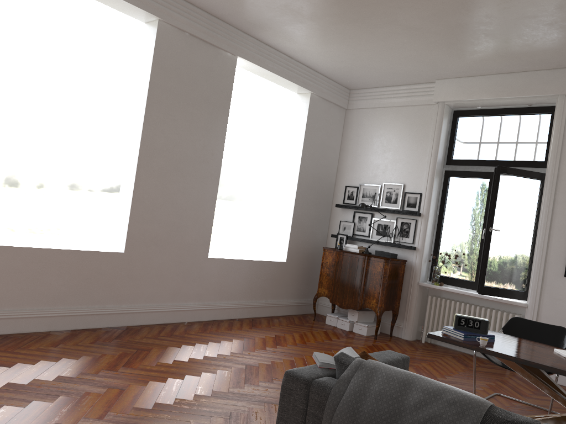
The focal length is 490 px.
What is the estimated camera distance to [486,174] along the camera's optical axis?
721 cm

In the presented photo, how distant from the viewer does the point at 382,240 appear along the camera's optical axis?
7.91 metres

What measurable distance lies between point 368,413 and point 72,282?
3957 mm

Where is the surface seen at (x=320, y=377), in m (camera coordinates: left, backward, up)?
(-0.22, -2.83, -0.89)

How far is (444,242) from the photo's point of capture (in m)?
7.55

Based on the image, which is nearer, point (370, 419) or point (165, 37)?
point (370, 419)

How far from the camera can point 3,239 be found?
16.5 meters

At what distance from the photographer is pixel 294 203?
26.0ft

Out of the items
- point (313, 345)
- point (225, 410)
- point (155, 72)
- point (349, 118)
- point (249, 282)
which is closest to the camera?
point (225, 410)

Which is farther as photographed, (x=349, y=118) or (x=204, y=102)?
(x=349, y=118)

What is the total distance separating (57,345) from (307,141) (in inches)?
191

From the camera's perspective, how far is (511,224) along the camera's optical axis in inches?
261

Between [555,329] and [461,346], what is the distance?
1.66 meters

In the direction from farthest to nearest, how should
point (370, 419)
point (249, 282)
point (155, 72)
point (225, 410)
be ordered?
point (249, 282) → point (155, 72) → point (225, 410) → point (370, 419)

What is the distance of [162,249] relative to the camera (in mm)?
6145

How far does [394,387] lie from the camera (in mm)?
2513

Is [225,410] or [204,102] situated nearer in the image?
[225,410]

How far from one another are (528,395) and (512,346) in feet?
5.85

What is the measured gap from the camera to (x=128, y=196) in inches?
229

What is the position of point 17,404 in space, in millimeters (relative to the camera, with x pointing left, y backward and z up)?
(1810, -3341, -1244)

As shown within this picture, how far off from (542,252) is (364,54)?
3.57 meters

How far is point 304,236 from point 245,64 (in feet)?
9.57

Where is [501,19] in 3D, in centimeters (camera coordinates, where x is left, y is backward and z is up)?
(-234, -526, 218)
